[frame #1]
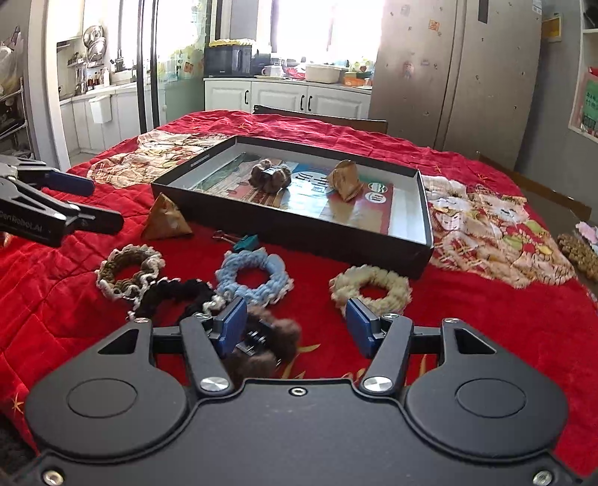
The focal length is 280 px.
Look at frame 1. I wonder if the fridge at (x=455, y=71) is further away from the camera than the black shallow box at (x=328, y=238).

Yes

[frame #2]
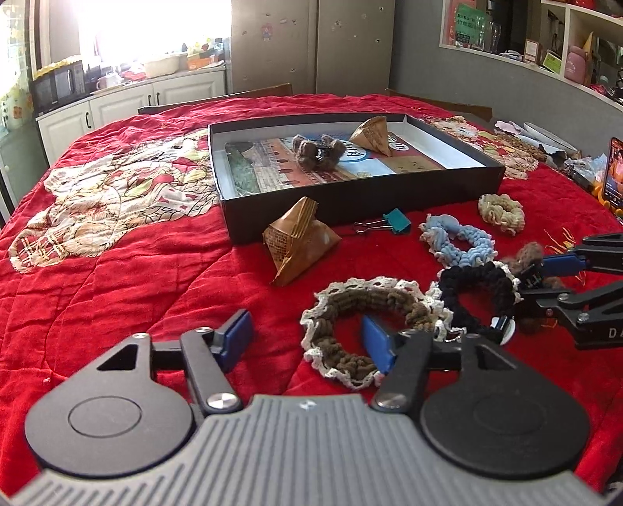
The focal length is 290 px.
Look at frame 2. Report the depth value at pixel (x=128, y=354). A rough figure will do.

About 3 in

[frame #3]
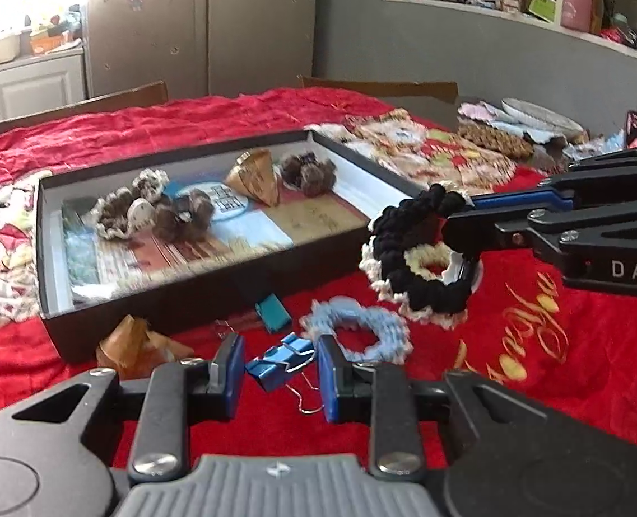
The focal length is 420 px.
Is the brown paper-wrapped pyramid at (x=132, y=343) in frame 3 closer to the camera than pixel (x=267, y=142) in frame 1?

Yes

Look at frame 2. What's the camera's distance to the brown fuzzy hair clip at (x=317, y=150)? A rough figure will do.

About 12 in

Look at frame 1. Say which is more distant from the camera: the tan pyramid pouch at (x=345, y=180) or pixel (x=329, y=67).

Pixel (x=329, y=67)

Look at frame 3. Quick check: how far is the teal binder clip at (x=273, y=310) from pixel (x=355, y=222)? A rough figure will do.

About 6 in

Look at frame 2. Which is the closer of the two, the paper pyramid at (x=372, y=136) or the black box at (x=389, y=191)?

The black box

